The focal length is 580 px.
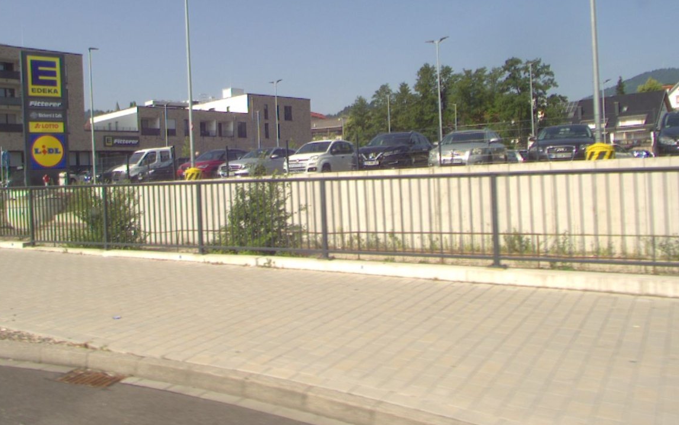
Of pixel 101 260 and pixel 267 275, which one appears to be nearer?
pixel 267 275

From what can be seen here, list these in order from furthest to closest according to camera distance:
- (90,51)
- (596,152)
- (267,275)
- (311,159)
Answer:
(90,51) → (311,159) → (596,152) → (267,275)

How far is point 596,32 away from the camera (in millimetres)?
15039

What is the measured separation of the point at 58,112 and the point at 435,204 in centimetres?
2619

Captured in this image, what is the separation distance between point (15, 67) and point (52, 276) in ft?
235

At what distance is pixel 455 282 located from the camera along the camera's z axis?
7.53 meters

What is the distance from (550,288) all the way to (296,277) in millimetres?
3192

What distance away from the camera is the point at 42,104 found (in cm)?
3245

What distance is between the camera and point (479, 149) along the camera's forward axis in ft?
53.6

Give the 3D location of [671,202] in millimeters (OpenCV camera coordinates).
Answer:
(7467, -254, 14194)

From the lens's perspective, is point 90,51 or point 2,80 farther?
point 2,80

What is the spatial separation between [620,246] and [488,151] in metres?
3.79

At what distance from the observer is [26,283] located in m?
7.96

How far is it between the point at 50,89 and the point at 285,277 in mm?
30732

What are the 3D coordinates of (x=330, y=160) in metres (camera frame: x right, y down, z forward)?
(-0.38, -1.80, 20.67)

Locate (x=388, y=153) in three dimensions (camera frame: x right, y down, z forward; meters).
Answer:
(1.49, -1.81, 18.59)

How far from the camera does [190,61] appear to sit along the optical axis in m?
21.2

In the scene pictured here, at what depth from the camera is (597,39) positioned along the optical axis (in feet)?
49.4

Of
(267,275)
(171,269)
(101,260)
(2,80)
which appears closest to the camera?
(267,275)

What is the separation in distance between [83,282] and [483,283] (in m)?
5.38

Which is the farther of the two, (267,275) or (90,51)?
(90,51)

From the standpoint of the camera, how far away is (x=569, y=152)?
52.3 feet

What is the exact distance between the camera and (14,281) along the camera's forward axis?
8.05m
